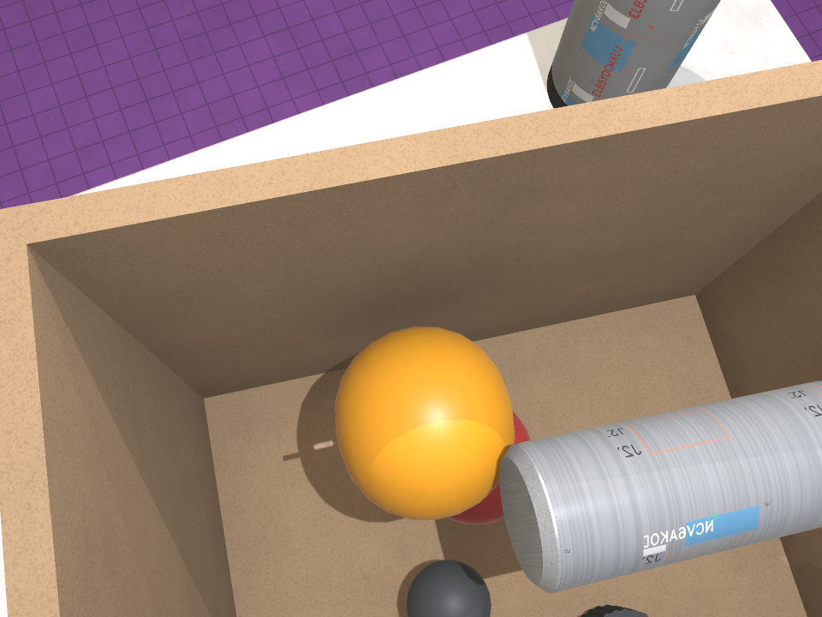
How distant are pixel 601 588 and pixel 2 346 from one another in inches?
12.10

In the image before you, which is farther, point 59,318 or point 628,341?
point 628,341

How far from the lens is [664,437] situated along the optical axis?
27.5cm

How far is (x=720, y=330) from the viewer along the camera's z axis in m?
0.420

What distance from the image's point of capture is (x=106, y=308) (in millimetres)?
261

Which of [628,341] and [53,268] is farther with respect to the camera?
[628,341]

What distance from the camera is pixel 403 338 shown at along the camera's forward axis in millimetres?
304

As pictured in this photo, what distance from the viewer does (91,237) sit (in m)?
0.210

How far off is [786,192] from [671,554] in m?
0.147

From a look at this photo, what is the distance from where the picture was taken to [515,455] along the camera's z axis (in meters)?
0.278

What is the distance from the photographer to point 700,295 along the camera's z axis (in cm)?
43.4

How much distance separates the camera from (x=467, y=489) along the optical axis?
29.1 centimetres

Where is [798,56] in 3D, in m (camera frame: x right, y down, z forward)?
(0.246, -0.160, 0.494)

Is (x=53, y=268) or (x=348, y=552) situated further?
(x=348, y=552)

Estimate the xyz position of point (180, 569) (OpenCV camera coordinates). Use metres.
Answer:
(-0.087, 0.098, 0.293)

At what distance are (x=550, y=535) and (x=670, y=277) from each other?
0.182 m

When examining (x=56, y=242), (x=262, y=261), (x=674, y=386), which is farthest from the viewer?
(x=674, y=386)

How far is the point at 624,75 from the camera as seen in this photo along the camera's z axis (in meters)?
0.412

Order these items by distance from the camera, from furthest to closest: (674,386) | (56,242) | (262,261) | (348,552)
1. (674,386)
2. (348,552)
3. (262,261)
4. (56,242)

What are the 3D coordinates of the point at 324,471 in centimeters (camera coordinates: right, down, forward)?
(-4.5, 8.4, 40.3)

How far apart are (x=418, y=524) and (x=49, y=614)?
238mm

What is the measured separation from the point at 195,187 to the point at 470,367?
0.421ft

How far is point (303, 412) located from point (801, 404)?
237 mm
